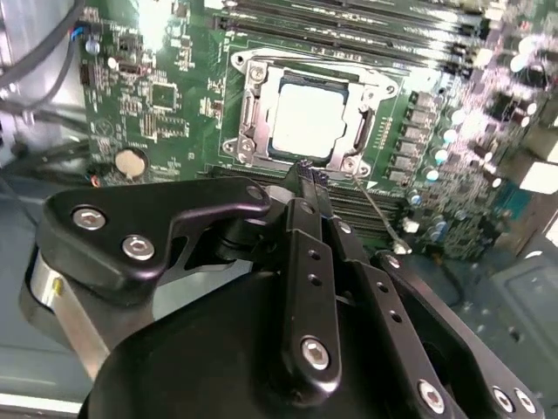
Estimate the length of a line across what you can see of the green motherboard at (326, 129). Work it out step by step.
Real size ~ 29.1 cm
Endpoints: (90, 129), (530, 129)
Apparent size = 530 - 90 = 440 px
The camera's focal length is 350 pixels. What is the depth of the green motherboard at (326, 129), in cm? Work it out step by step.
Distance = focal length * real size / apparent size = 350 * 29.1 / 440 = 23.1 cm
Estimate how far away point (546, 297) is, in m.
0.19
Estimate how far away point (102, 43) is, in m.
0.20
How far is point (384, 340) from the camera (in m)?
0.07
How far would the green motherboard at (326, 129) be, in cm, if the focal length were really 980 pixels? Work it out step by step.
Distance = focal length * real size / apparent size = 980 * 29.1 / 440 = 64.8 cm
